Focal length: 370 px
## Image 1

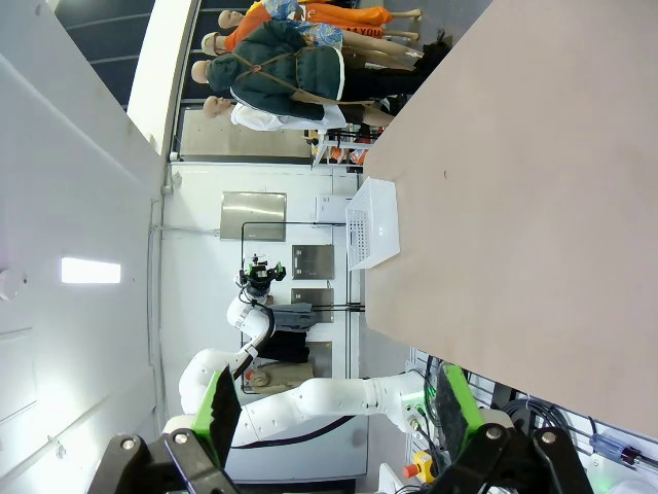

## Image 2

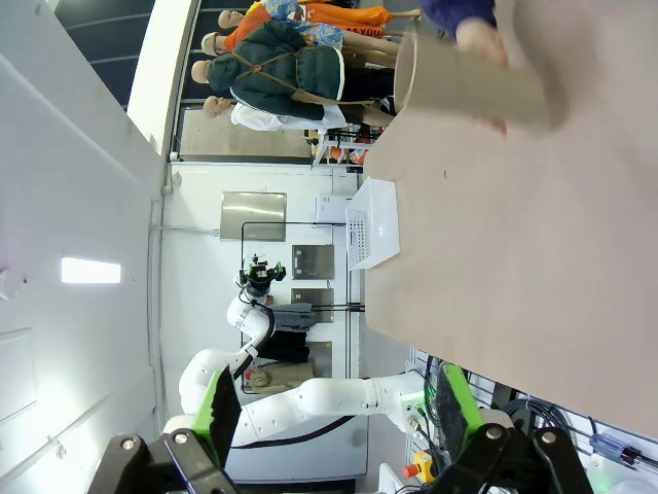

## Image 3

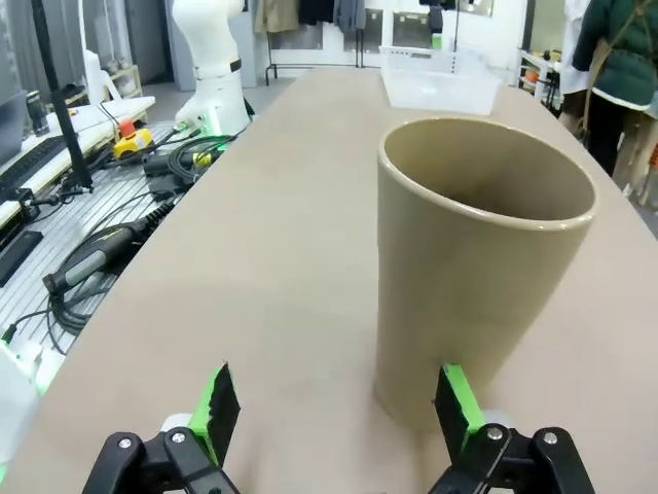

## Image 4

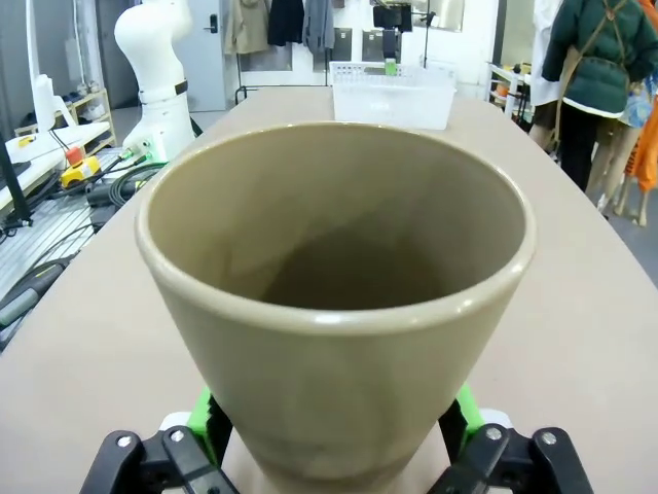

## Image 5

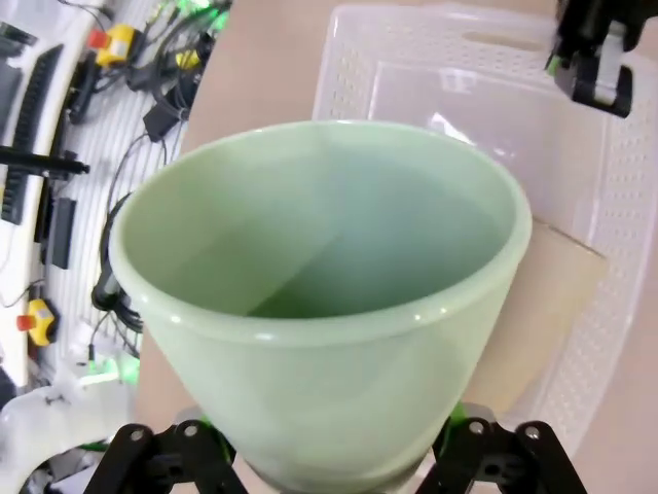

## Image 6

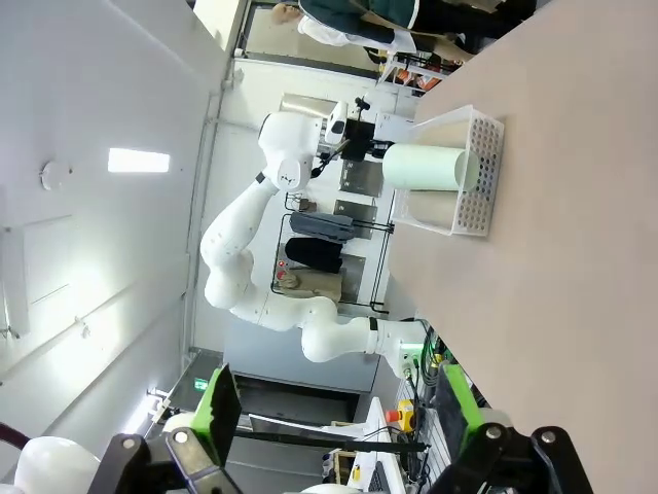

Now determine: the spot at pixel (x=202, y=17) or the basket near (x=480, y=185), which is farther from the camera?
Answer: spot at pixel (x=202, y=17)
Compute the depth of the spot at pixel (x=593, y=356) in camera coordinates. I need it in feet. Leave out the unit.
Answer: 1.0
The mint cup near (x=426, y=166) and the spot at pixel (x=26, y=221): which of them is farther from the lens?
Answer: spot at pixel (x=26, y=221)
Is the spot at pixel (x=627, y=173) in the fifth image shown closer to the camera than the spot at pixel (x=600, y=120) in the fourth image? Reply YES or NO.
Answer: YES
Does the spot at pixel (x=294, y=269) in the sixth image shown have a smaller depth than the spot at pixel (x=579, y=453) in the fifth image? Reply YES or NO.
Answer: NO
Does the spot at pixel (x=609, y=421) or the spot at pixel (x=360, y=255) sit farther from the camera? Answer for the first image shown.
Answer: spot at pixel (x=360, y=255)
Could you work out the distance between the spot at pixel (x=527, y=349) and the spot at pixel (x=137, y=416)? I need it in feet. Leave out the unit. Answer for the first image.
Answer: 11.8
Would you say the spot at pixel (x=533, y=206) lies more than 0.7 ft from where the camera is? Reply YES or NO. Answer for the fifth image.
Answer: YES
